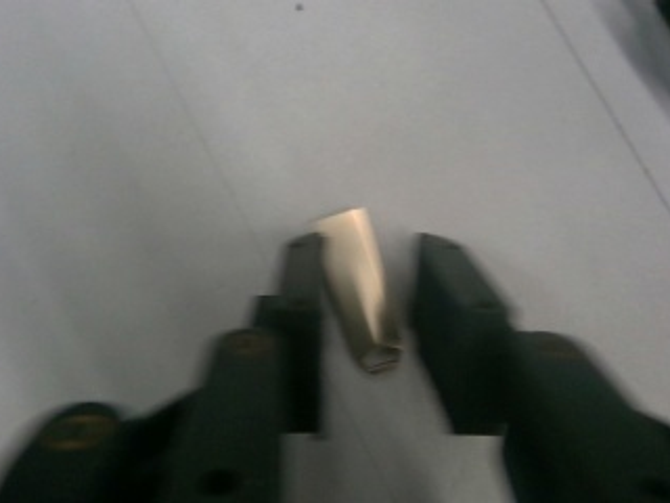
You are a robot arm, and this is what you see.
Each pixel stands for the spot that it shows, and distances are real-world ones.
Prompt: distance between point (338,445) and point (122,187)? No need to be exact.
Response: 8cm

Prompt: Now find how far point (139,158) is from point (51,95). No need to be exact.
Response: It's about 3cm.

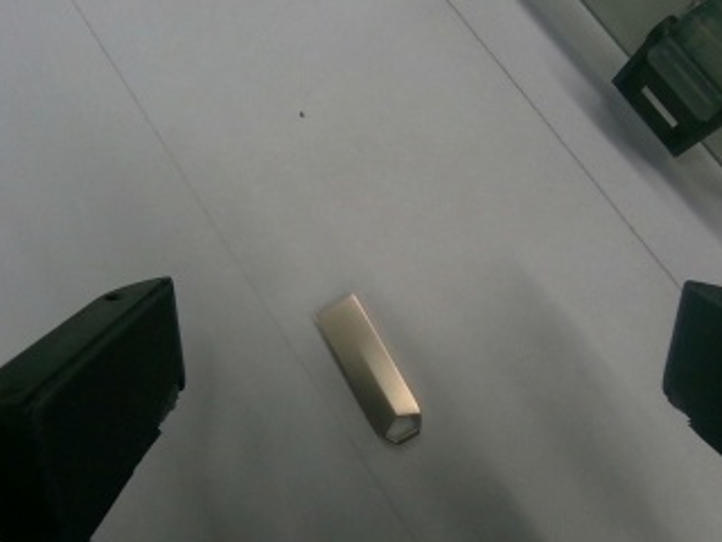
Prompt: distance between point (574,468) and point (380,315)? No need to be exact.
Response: 6cm

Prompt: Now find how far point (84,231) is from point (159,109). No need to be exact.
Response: It's about 4cm.

